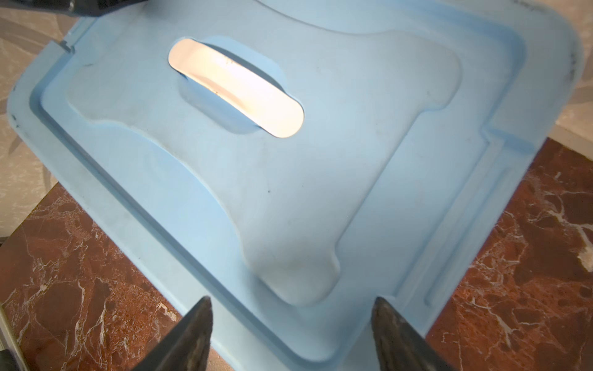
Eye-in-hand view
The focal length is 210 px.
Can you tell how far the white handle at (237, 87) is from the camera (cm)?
13.9

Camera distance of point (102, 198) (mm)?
131

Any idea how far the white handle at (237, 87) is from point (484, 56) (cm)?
14.6

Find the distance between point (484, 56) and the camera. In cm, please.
11.6

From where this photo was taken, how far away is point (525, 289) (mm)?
236

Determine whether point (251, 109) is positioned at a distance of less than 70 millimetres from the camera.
no

